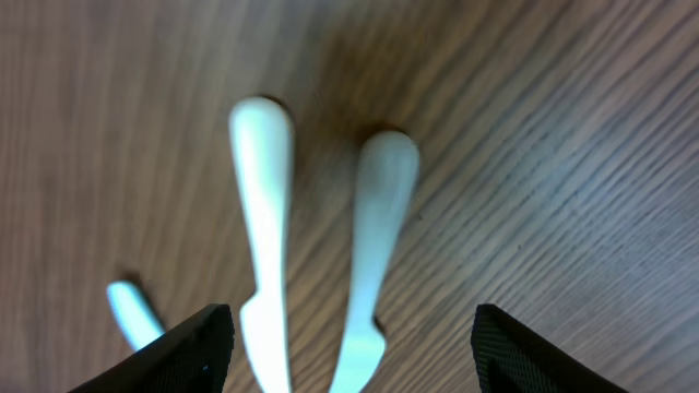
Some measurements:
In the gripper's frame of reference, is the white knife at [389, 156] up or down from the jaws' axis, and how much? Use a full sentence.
For the arm to point straight at the white knife at [389, 156], its up/down shift in the gripper's own frame is 2.7 cm up.
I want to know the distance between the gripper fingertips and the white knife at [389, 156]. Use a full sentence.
Distance from the claw tips to the white knife at [389, 156] is estimated at 7.0 cm.
